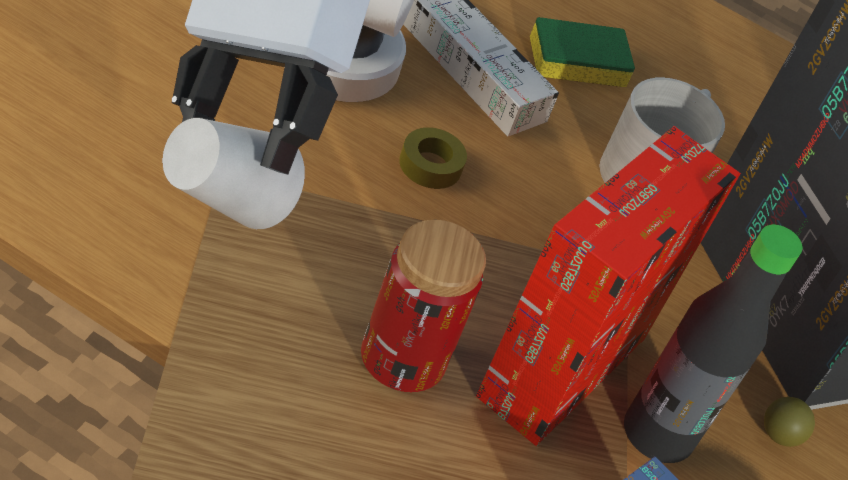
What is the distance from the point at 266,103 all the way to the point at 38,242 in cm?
26.0

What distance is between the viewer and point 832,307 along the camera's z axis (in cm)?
111.8

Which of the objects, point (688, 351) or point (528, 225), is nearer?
point (688, 351)

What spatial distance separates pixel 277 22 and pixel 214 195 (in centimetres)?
12.7

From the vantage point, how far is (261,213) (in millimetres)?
1012

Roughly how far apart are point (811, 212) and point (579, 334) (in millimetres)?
259

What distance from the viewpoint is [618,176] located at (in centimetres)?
100.3

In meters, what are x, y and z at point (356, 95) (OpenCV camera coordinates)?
(-0.061, -0.131, 1.283)

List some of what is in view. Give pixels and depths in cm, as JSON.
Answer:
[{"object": "sponge", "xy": [581, 52], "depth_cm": 137.9}]

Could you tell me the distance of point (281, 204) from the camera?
101.5cm

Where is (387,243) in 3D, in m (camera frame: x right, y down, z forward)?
(-0.031, 0.003, 1.187)

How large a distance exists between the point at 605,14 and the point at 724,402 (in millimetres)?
551

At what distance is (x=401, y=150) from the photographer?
4.156 feet

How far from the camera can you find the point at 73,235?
43.87 inches

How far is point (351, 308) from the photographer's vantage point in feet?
3.712

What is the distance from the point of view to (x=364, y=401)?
107.4 cm

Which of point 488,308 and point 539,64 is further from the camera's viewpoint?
point 539,64

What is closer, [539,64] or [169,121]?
[169,121]
